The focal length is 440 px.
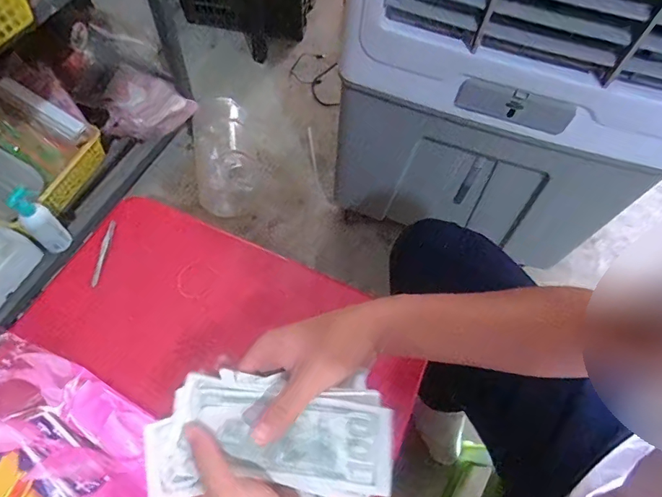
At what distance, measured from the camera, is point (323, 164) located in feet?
3.856

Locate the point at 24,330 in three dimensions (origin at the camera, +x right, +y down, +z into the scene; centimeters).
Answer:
(-33.1, 8.8, 47.2)

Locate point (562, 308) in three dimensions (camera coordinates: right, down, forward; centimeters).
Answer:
(22.0, 5.7, 42.1)

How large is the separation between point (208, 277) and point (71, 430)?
0.202 meters

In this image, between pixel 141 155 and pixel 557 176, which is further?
pixel 141 155

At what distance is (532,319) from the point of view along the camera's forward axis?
40.9cm

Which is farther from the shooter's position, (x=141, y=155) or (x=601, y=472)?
(x=141, y=155)

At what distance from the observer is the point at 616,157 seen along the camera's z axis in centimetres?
72.1

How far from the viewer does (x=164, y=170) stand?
47.64 inches

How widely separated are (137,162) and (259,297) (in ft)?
2.582

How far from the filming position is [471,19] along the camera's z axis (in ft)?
1.933

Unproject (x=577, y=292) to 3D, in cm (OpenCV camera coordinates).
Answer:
(24.1, 4.3, 43.4)

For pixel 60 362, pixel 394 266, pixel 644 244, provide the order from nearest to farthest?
pixel 60 362 < pixel 394 266 < pixel 644 244

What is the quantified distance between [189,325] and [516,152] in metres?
0.615

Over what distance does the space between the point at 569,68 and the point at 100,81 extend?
971 millimetres

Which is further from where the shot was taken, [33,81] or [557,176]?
[33,81]

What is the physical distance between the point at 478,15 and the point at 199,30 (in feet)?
3.999

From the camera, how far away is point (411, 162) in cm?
90.4

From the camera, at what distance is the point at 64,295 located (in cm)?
49.4

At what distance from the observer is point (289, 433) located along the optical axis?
338 millimetres

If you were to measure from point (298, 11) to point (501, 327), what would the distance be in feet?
4.253

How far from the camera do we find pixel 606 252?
1.205 meters

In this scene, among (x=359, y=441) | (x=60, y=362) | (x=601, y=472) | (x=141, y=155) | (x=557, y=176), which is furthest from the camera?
(x=141, y=155)
